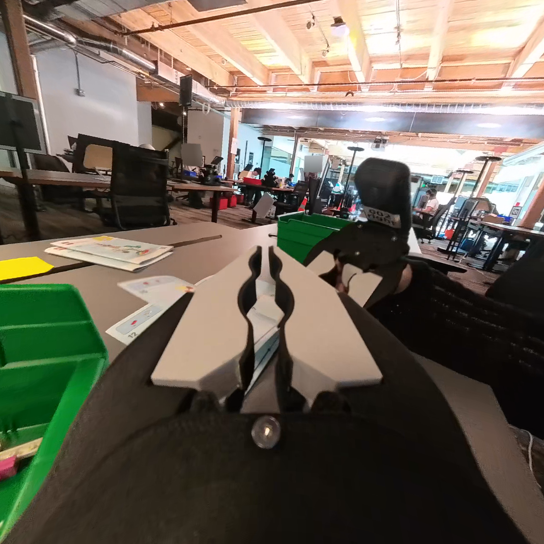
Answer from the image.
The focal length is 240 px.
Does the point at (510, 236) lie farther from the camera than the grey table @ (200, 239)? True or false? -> true
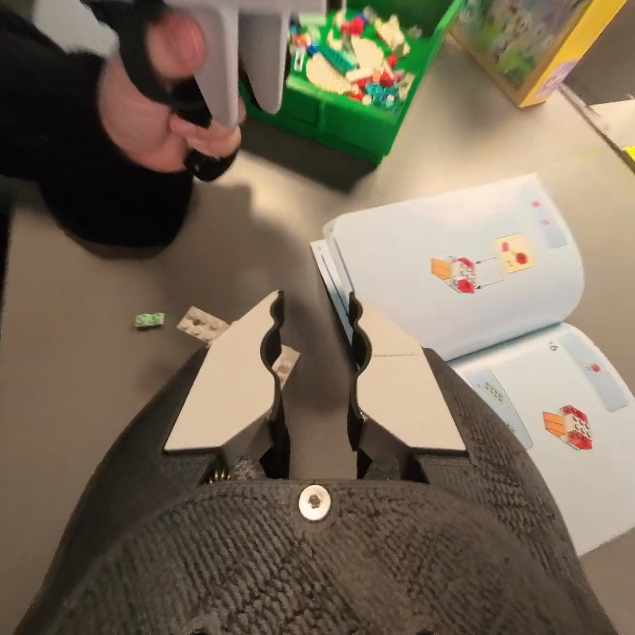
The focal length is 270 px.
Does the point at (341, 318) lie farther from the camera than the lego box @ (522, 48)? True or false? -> false
